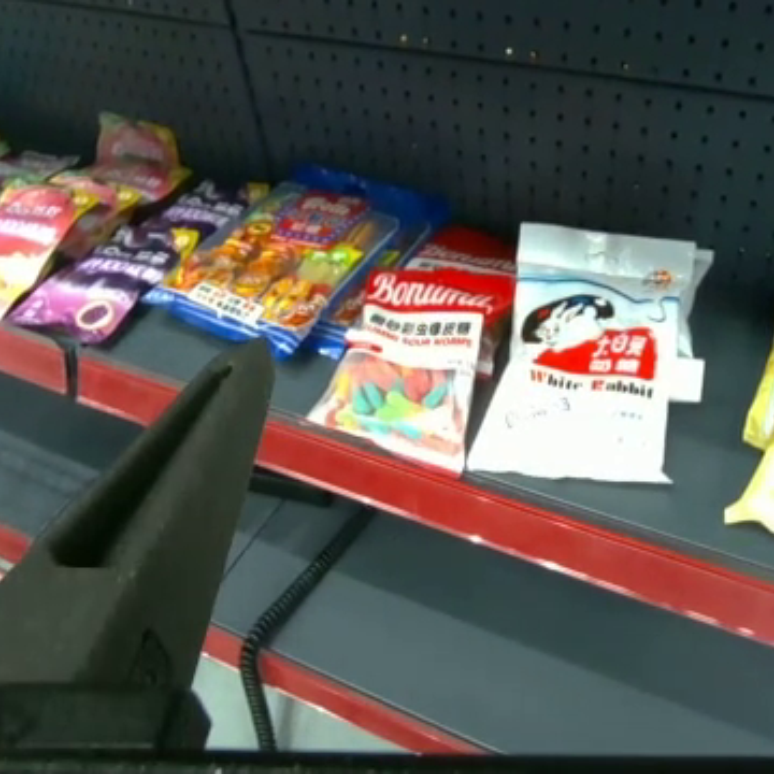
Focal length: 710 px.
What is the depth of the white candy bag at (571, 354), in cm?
51.8
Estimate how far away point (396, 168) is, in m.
0.703
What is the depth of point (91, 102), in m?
0.821
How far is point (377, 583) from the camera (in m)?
0.877
